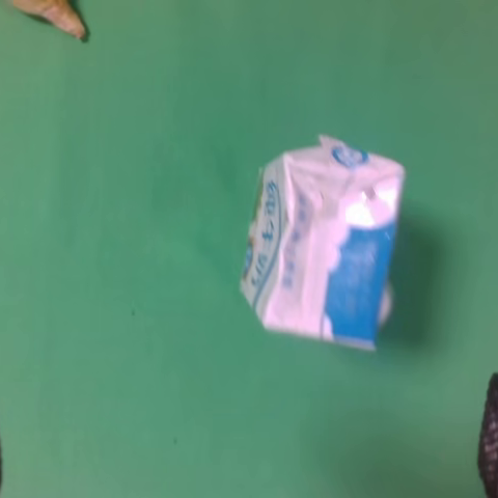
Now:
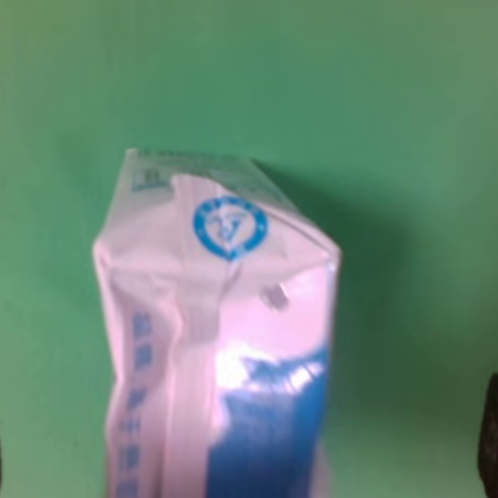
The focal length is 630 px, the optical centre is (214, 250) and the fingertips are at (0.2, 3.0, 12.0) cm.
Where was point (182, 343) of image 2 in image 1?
[319, 215]
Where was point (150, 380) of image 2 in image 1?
[303, 230]
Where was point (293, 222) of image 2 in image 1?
[380, 157]
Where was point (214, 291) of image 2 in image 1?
[339, 187]
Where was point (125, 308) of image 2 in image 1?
[295, 190]
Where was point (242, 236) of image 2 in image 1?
[355, 159]
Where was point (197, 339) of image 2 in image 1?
[327, 215]
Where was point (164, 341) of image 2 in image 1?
[311, 212]
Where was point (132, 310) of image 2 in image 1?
[298, 192]
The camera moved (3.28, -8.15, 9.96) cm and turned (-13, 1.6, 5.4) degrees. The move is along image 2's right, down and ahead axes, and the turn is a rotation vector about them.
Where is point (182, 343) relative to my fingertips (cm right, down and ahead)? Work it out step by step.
In image 1: (319, 215)
Lens distortion: small
Corrected for the turn = (319, 215) rotated by (13, -1.6, -5.4) degrees = (294, 58)
Shift in y = 58 - 343 = -285 px
Pixels from centre = 58 - 250 = -192 px
Depth = (focal length * move down - pixels from centre * move ahead) / shift = (630 * (-8.15) - (-192) * 9.96) / (-285) = (-5134.5 - (-1912.32)) / (-285) = -3222.18 / (-285) = 11.3 cm
Right of the camera = (x - centre x) * depth / focal length = (182 - 214) * 11.3 / 630 = -0.6 cm
Down from the camera = (y - centre y) * depth / focal length = (343 - 250) * 11.3 / 630 = 1.7 cm
Offset = (right, down, depth) - fingertips = (-0.6, 1.7, 11.3) - (0.2, 3.0, 12.0) = (-0.8, -1.3, -0.7) cm
Between the fingers? maybe
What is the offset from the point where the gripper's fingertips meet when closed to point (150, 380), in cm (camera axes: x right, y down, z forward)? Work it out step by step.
In image 1: (303, 230)
Lens distortion: small
Corrected for the turn = (303, 230) rotated by (13, -1.6, -5.4) degrees = (279, 76)
Shift in y = 76 - 380 = -304 px
Pixels from centre = 76 - 250 = -174 px
Depth = (focal length * move down - pixels from centre * move ahead) / shift = (630 * (-8.15) - (-174) * 9.96) / (-304) = (-5134.5 - (-1733.04)) / (-304) = -3401.46 / (-304) = 11.2 cm
Right of the camera = (x - centre x) * depth / focal length = (150 - 214) * 11.2 / 630 = -1.1 cm
Down from the camera = (y - centre y) * depth / focal length = (380 - 250) * 11.2 / 630 = 2.3 cm
Offset = (right, down, depth) - fingertips = (-1.1, 2.3, 11.2) - (0.2, 3.0, 12.0) = (-1.3, -0.7, -0.8) cm
Between the fingers? yes
